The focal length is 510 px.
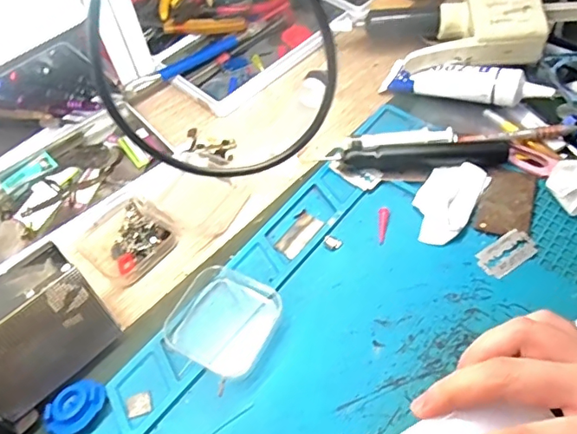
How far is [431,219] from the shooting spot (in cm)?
37.0

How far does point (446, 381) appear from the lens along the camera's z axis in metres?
0.269

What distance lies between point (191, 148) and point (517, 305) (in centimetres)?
27.9

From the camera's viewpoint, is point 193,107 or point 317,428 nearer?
point 317,428

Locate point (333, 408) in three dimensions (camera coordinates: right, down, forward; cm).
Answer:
(2.7, 11.4, 30.7)

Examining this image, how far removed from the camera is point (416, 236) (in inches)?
14.51

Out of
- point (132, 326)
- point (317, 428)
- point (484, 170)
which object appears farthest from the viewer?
point (484, 170)

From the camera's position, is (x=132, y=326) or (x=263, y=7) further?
(x=263, y=7)

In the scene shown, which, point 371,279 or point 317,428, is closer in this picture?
point 317,428

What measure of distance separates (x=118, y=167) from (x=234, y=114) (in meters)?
0.110

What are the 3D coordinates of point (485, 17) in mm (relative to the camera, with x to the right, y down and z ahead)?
(167, -168, 435)

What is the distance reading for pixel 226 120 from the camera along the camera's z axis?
1.487ft

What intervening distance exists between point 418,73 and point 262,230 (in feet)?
0.660

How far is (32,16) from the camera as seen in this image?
1.333ft

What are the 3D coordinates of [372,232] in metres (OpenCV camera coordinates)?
(0.061, 0.011, 0.374)

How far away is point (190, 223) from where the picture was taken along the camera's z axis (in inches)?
15.25

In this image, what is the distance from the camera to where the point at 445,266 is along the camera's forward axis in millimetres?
355

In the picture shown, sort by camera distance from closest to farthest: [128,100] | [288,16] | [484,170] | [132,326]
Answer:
[132,326], [484,170], [128,100], [288,16]

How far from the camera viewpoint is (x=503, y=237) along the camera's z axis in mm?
362

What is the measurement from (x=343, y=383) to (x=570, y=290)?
0.162 meters

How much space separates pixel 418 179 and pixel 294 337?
0.517 ft

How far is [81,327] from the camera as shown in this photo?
308mm

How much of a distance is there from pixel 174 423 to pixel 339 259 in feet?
0.491
